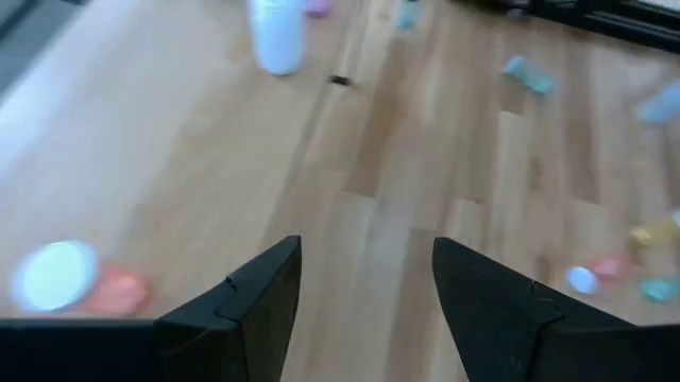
1. Estimate the vertical offset, in the gripper's own frame, from the end-effector axis to the white bottle at <287, 27>.
0.082 m up
2. Project the fingertip-to-white bottle at <287, 27> vector onto the approach axis: how long is it?
about 0.150 m
3. Across and up/down, how far is the white cap at <57, 271> from where the TCP is pointing?
0.119 m left and 0.017 m down
